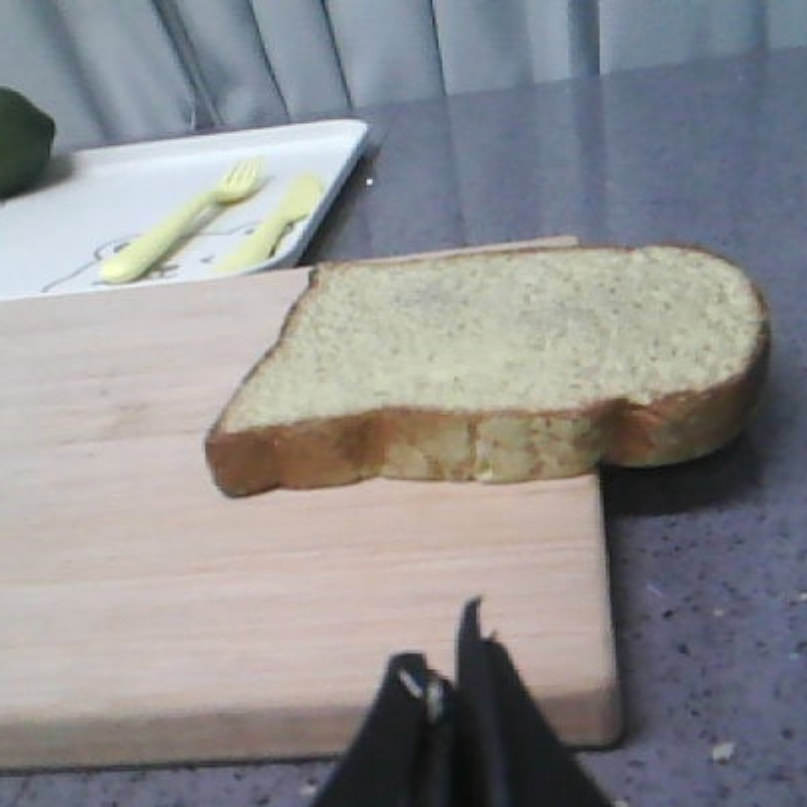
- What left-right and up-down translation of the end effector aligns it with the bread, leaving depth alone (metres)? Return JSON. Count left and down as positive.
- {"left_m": -0.020, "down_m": -0.003}
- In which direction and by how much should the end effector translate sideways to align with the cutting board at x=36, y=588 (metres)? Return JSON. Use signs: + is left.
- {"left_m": 0.098}
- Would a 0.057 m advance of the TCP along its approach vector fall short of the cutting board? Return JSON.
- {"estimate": true}
